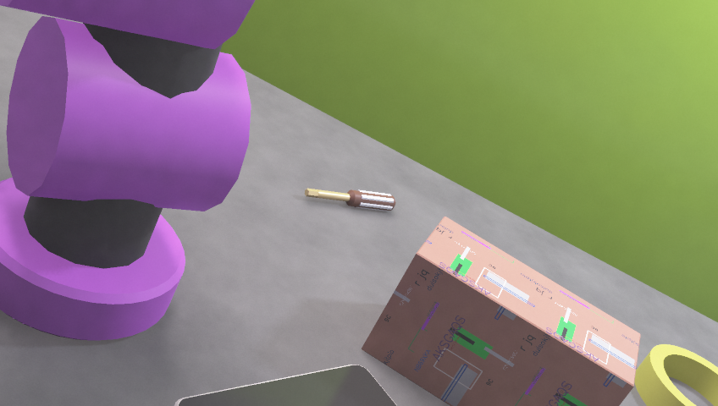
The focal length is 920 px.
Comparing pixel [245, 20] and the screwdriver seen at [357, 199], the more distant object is pixel [245, 20].
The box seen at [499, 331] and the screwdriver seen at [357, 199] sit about 23.5 cm from each other.
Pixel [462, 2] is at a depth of 108.5 cm.
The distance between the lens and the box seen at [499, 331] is 58.6 cm.
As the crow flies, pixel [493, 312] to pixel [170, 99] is 24.5 cm.
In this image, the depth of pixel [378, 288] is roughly 70.0 cm.
